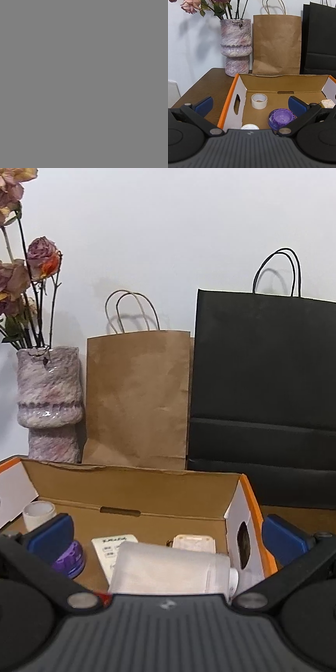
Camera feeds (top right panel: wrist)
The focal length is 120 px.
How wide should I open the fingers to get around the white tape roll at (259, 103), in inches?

1.7 inches

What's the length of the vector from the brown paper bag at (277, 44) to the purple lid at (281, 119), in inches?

11.9 inches

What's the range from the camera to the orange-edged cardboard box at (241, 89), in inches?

13.4 inches

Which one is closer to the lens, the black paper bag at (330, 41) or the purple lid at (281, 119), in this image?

The purple lid

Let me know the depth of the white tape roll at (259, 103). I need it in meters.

0.302 meters

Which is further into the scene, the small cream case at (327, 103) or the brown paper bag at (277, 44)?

The brown paper bag

